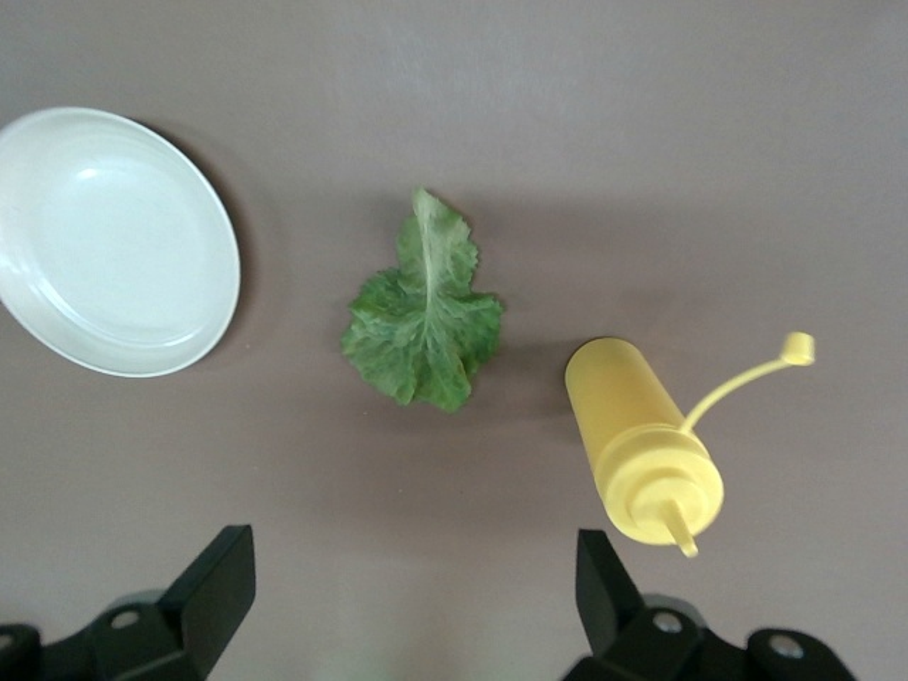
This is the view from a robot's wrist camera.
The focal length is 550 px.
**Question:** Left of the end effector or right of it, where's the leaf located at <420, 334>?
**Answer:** left

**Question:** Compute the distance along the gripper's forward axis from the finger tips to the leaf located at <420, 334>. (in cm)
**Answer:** 26.5 cm

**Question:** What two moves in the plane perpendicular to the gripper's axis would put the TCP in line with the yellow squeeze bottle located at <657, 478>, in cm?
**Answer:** right by 11.3 cm, then down by 2.3 cm

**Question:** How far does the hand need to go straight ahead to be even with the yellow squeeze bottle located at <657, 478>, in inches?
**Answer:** 4.4 in

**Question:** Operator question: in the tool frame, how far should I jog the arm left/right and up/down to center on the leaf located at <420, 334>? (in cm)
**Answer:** left by 1.5 cm, then up by 3.6 cm

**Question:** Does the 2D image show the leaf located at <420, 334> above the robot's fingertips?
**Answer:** yes

